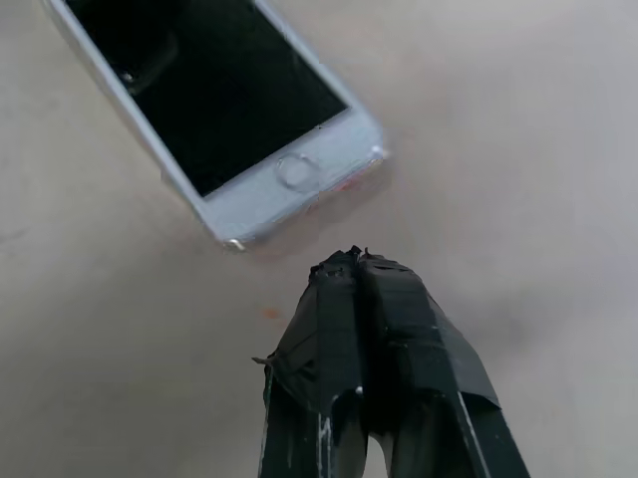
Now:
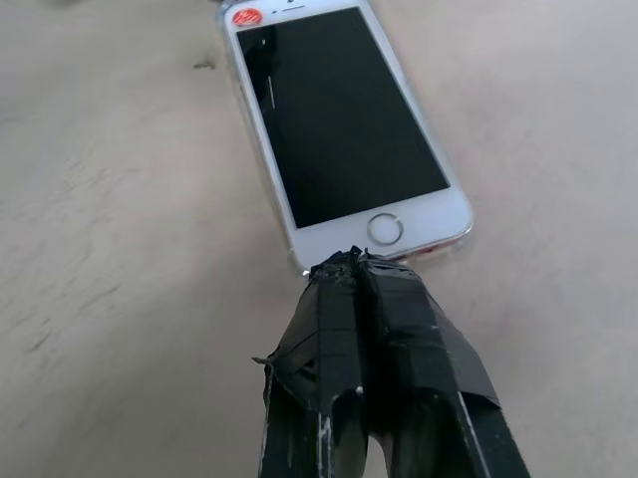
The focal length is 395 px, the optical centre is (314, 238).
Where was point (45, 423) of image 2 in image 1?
out of view
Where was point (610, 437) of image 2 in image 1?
hidden
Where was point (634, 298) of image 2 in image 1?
[562, 305]
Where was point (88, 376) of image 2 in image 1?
out of view
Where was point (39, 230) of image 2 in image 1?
out of view
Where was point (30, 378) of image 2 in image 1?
out of view
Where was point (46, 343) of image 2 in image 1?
out of view
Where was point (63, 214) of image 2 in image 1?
out of view
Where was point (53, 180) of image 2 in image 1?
out of view
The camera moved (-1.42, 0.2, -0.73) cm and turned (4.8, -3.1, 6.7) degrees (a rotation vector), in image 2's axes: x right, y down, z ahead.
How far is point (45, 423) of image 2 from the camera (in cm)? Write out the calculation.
In image 1: out of view, so can't triangulate
Depth by eye ≈ 10.3 cm
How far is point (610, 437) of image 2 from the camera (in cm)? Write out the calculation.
In image 1: hidden, so can't triangulate
Depth by eye ≈ 10.4 cm
